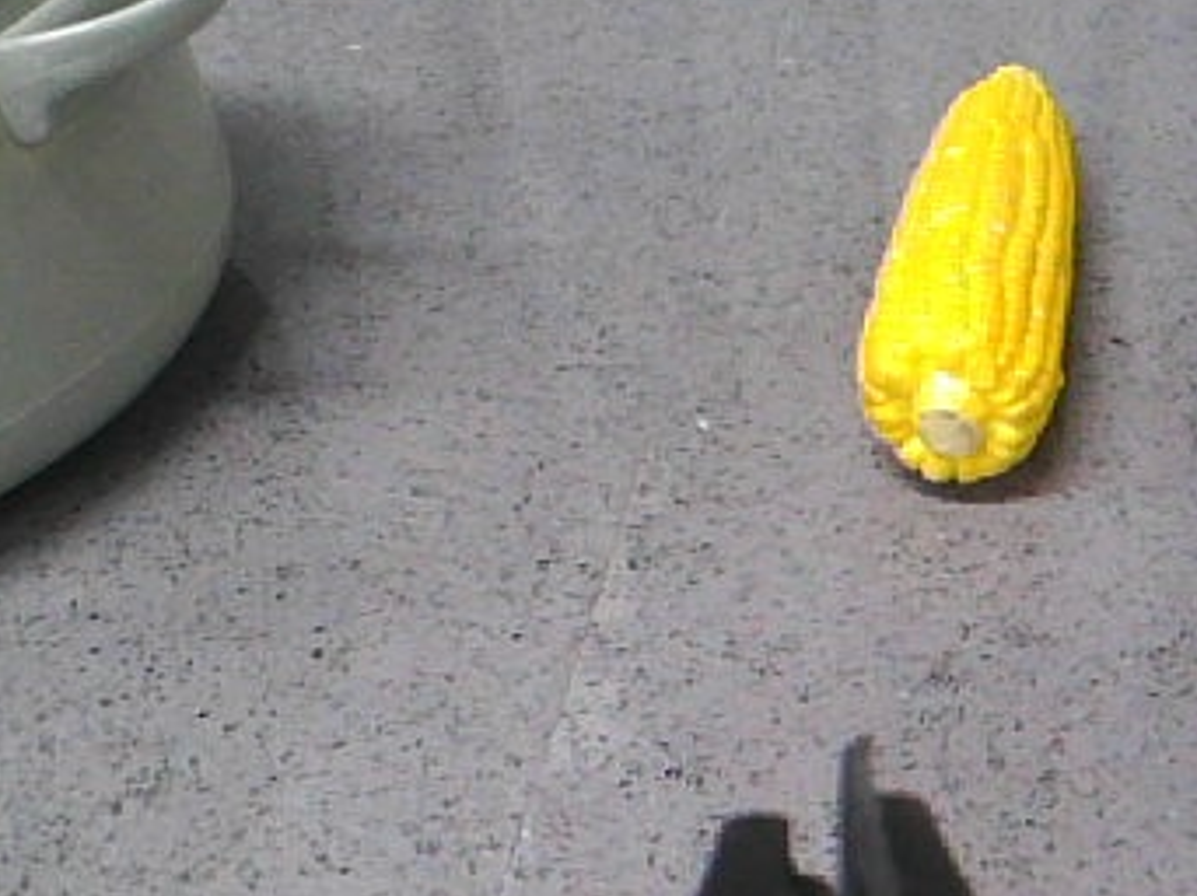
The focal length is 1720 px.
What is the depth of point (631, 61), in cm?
61.7
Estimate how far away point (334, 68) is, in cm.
62.3
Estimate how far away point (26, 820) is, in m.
0.37
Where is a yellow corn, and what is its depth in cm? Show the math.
Pixel: (960, 362)
Edges: (885, 265), (1069, 283)
Size in pixels = √((1069 - 885)² + (283 - 265)²) = 185 px
Actual size ≈ 4.8 cm
Distance from the camera = focal length · actual size / size in pixels = 1720 · 4.8 / 185 = 44.6 cm
